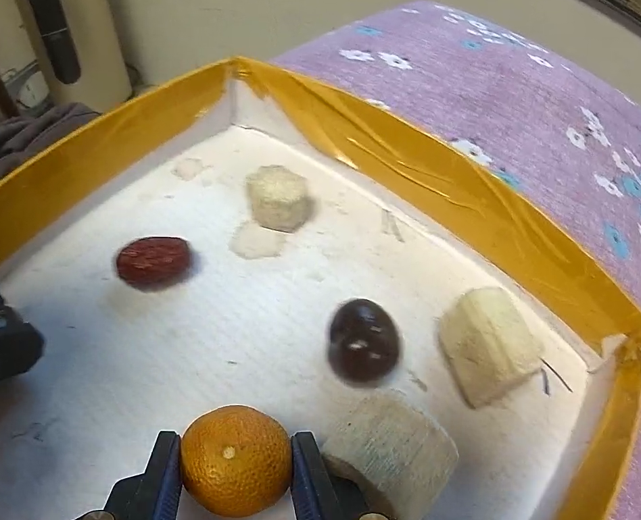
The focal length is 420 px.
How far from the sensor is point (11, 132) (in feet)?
1.855

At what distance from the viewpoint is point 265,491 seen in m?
0.092

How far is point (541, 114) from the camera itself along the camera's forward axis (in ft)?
0.957

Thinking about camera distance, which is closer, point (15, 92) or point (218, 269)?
point (218, 269)

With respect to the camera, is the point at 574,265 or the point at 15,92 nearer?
the point at 574,265

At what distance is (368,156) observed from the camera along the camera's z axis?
18.5 cm

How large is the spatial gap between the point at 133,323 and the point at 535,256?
0.523ft

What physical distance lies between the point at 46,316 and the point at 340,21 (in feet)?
4.304

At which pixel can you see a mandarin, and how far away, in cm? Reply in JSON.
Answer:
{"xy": [235, 469], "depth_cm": 9.1}

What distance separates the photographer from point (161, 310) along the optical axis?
0.472 ft

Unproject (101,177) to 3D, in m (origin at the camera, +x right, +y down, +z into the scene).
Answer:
(-0.095, -0.040, 0.166)

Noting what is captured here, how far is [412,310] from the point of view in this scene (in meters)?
0.158

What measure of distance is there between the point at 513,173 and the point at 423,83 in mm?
105

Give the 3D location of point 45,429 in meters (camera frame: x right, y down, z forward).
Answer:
(-0.092, 0.056, 0.109)

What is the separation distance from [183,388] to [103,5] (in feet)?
5.844

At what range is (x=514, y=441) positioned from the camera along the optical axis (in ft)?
0.428

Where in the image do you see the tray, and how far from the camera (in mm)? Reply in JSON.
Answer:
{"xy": [437, 150], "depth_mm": 164}

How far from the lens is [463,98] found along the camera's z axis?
0.937ft

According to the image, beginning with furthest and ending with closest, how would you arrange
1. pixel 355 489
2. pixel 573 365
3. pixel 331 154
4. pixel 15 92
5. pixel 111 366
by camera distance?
1. pixel 15 92
2. pixel 331 154
3. pixel 573 365
4. pixel 111 366
5. pixel 355 489
